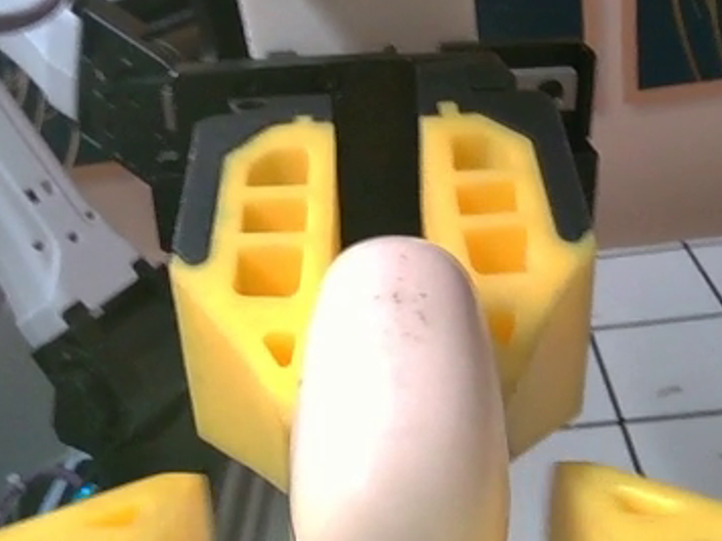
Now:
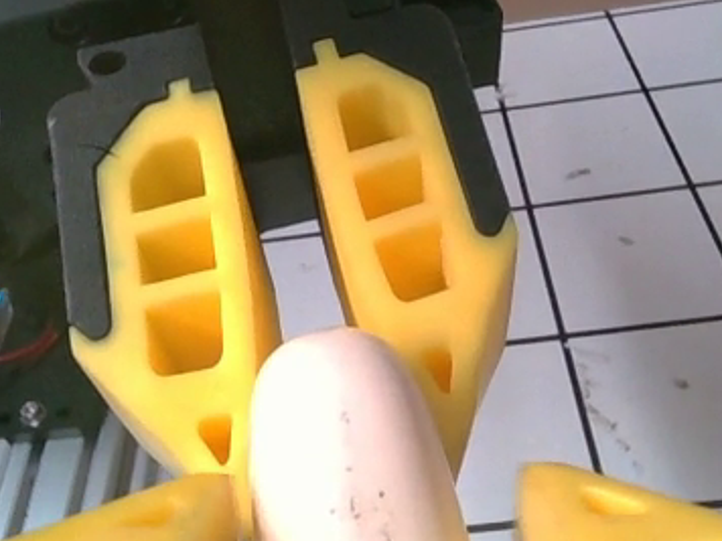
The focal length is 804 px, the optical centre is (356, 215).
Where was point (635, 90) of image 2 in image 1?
[720, 313]
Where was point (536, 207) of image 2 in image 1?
[628, 422]
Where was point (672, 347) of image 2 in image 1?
out of view
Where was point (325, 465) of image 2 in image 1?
moved
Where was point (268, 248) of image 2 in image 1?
hidden
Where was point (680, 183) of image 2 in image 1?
out of view
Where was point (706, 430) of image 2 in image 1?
out of view
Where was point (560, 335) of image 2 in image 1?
out of view
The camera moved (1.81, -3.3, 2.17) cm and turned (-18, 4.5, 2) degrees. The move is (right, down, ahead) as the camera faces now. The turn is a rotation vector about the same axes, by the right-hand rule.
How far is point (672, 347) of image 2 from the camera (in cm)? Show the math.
Match in image 1: out of view, so can't triangulate
Depth ≈ 41.5 cm
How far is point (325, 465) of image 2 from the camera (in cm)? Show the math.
Match in image 1: it moved, so can't triangulate
Depth ≈ 8.4 cm
